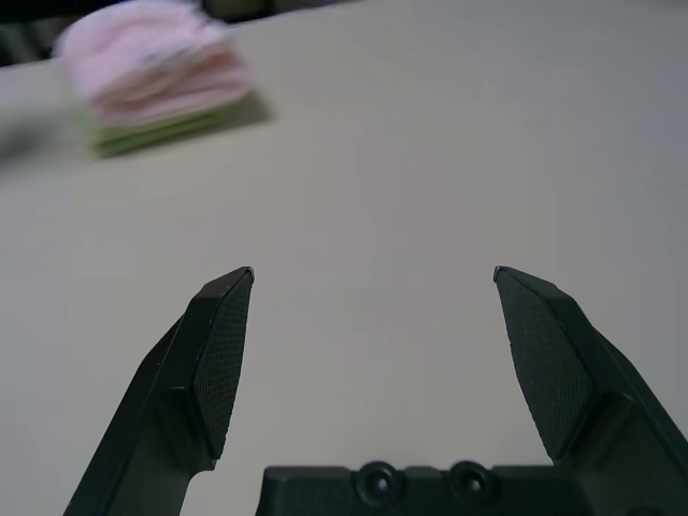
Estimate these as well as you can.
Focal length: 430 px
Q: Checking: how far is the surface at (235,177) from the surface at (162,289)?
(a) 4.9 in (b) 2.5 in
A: a
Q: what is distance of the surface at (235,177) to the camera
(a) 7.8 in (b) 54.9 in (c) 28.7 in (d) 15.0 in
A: d
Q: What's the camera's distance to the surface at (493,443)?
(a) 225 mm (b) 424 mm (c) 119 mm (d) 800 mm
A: a
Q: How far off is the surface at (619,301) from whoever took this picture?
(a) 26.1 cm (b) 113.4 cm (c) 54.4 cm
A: a
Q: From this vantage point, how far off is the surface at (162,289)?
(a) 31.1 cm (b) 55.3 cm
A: a
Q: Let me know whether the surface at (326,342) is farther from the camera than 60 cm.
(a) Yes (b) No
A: b
